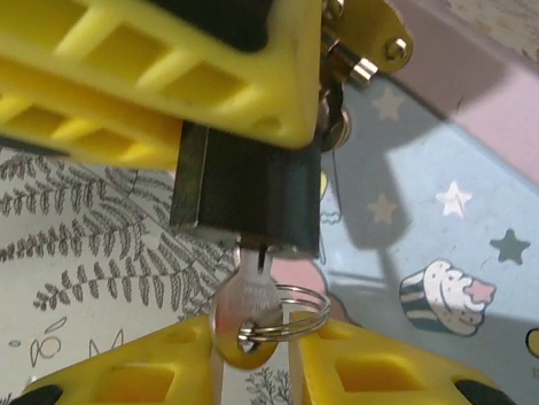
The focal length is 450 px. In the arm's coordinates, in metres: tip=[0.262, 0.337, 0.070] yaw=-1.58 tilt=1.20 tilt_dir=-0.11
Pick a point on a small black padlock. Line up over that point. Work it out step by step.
Small black padlock: pixel (248, 188)
Where the gripper would land: (256, 335)
Offset right in the image ≈ -0.011 m
Offset up in the image ≈ 0.008 m
Image right, in the arm's axes = (cos(yaw), sin(yaw)) = (cos(-1.58), sin(-1.58)) = (-0.009, -1.000)
Image up, in the arm's axes = (-sin(yaw), cos(yaw)) = (1.000, -0.009)
Move = offset right · image right + offset up · image up = -0.011 · (-0.009, -1.000) + 0.008 · (1.000, -0.009) = (0.008, 0.011) m
Target = tip + move = (0.262, 0.337) + (0.008, 0.011) = (0.270, 0.348) m
Length of the move = √(0.008² + 0.011²) = 0.014 m
Lined up before moving (within 0.02 m)? 0.014 < 0.02, so yes
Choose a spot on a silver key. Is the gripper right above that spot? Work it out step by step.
Silver key: pixel (248, 297)
Where the gripper would land: (256, 335)
Offset right in the image ≈ -0.007 m
Offset up in the image ≈ -0.002 m
Image right, in the arm's axes = (cos(yaw), sin(yaw)) = (cos(-1.58), sin(-1.58)) = (-0.009, -1.000)
Image up, in the arm's axes = (-sin(yaw), cos(yaw)) = (1.000, -0.009)
Move = offset right · image right + offset up · image up = -0.007 · (-0.009, -1.000) + (-0.002) · (1.000, -0.009) = (-0.002, 0.007) m
Target = tip + move = (0.262, 0.337) + (-0.002, 0.007) = (0.260, 0.344) m
Length of the move = √((-0.002)² + 0.007²) = 0.007 m
Lined up (within 0.02 m)? 0.007 < 0.02, so yes
